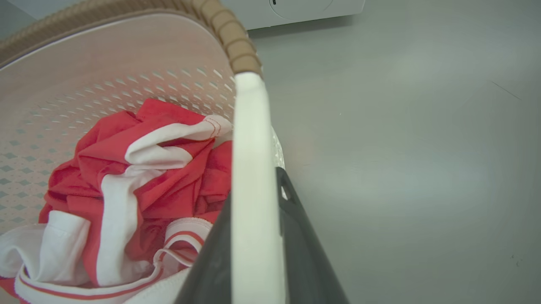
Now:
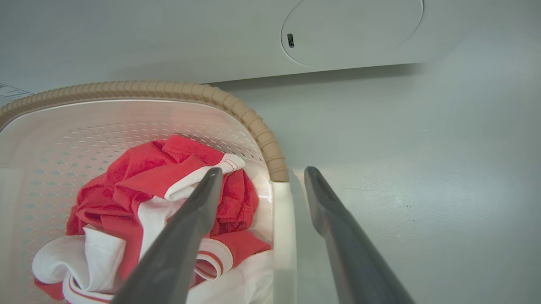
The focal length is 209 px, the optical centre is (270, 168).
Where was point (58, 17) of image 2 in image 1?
out of view
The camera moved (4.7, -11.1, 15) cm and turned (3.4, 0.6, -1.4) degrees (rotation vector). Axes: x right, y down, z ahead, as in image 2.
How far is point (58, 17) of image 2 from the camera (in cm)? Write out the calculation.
Same point in image 1: out of view, so can't triangulate
Depth ≈ 22.9 cm
